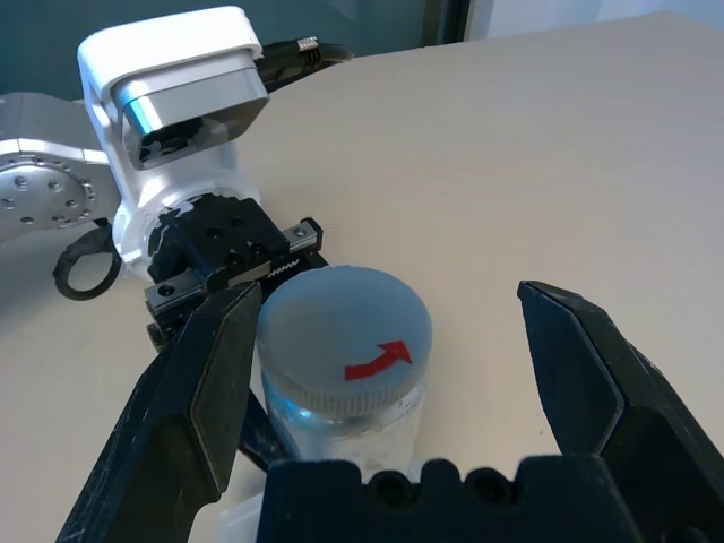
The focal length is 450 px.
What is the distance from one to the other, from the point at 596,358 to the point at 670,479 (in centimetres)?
2.3

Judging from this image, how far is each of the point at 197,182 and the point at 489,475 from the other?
169mm

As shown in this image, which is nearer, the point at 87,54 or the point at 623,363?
the point at 623,363

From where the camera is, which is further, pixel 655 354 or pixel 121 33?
pixel 655 354

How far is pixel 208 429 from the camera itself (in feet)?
0.258

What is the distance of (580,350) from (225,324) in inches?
2.94

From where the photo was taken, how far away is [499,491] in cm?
6.1

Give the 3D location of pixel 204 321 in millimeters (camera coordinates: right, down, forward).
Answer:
(-32, 11, 95)

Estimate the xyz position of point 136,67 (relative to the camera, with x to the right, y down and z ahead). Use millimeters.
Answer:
(-65, -61, 132)

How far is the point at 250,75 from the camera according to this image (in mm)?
149

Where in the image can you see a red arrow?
(371, 368)

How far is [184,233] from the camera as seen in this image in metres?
0.169

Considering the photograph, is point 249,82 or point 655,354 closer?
point 249,82

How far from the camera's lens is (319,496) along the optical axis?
59mm

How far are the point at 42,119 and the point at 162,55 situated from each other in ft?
0.385

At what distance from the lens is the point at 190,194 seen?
7.39 inches

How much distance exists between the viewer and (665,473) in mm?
72

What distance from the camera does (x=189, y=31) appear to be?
136 millimetres
